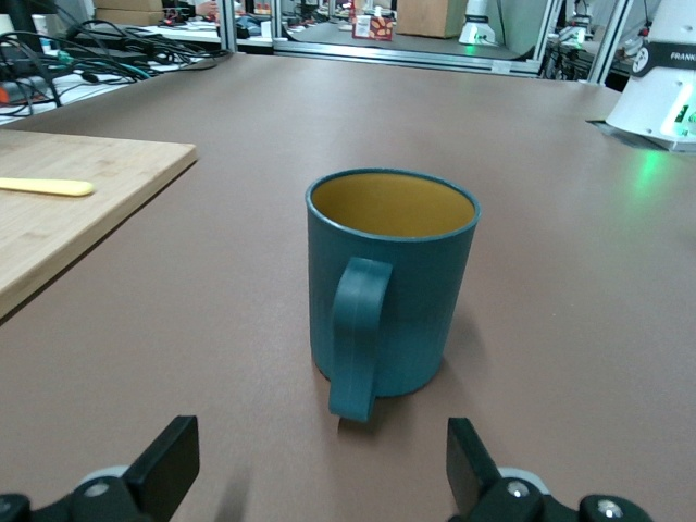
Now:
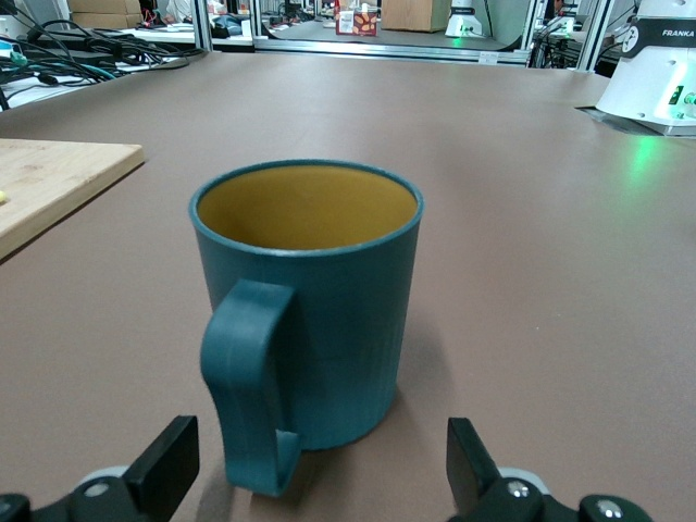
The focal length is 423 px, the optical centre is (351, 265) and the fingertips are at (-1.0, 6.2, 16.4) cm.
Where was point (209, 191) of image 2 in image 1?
[316, 189]
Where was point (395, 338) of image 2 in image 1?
[450, 312]
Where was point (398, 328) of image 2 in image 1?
[452, 305]
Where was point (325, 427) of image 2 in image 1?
[393, 378]
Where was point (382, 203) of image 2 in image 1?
[441, 206]
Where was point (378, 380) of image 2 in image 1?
[436, 343]
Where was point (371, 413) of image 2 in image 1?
[426, 371]
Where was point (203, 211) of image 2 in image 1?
[316, 204]
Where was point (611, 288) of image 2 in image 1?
[617, 285]
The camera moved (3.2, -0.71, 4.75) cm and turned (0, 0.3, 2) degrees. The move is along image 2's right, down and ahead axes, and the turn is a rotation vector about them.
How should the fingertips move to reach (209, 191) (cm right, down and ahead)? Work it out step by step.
Match in image 1: (316, 189)
Lens distortion: small
Without the rotation = (316, 189) rotated by (0, -0.3, -2) degrees = (311, 190)
Parallax in x = 311 - 209 = 102 px
Pixels from centre = 311 - 351 = -40 px
Depth = (focal length * move right - pixels from centre * move ahead) / parallax = (423 * 3.2 - (-40) * 4.75) / 102 = (1353.6 - (-190)) / 102 = 1543.6 / 102 = 15.1 cm
Right of the camera = (x - centre x) * depth / focal length = (209 - 351) * 15.1 / 423 = -5.1 cm
Down from the camera = (y - centre y) * depth / focal length = (191 - 265) * 15.1 / 423 = -2.6 cm
Offset = (right, down, depth) - fingertips = (-5.1, -2.6, 15.1) - (-1.0, 6.2, 16.4) = (-4.1, -8.8, -1.3) cm
Between the fingers? no
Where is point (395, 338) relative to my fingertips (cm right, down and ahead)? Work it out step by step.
Match in image 1: (450, 312)
Lens distortion: small
Without the rotation = (450, 312) rotated by (0, -0.3, -2) degrees = (449, 309)
Parallax in x = 449 - 395 = 54 px
Pixels from centre = 449 - 351 = 98 px
Depth = (focal length * move right - pixels from centre * move ahead) / parallax = (423 * 3.2 - 98 * 4.75) / 54 = (1353.6 - 465.5) / 54 = 888.1 / 54 = 16.4 cm
Right of the camera = (x - centre x) * depth / focal length = (395 - 351) * 16.4 / 423 = 1.7 cm
Down from the camera = (y - centre y) * depth / focal length = (338 - 265) * 16.4 / 423 = 2.8 cm
Offset = (right, down, depth) - fingertips = (1.7, 2.8, 16.4) - (-1.0, 6.2, 16.4) = (2.7, -3.4, 0.0) cm
Between the fingers? no
